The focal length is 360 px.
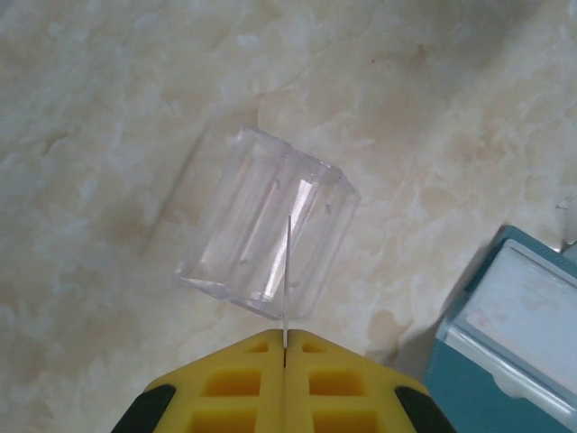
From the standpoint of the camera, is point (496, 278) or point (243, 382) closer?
point (243, 382)

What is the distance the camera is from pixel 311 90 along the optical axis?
0.921 ft

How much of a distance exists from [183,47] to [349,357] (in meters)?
0.298

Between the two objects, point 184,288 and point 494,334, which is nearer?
point 494,334

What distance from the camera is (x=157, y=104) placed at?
0.293 metres

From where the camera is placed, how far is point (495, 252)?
0.814 feet

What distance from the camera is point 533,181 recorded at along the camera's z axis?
0.255m

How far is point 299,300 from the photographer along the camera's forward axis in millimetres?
261

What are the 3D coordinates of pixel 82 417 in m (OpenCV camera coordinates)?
(-0.152, 0.150, 0.267)

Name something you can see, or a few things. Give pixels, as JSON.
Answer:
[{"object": "clear plastic box", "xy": [239, 226]}, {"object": "thin credit card", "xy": [287, 271]}]

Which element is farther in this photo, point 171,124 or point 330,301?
point 171,124

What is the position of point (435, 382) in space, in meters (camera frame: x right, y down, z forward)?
(0.096, 0.102, 0.219)

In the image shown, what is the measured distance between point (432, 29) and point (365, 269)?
196mm

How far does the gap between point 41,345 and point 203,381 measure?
28.4 cm

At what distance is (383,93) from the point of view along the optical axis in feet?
0.900

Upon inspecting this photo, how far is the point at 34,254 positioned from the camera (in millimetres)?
287

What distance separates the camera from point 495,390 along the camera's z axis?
0.739 feet

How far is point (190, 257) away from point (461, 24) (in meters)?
0.278
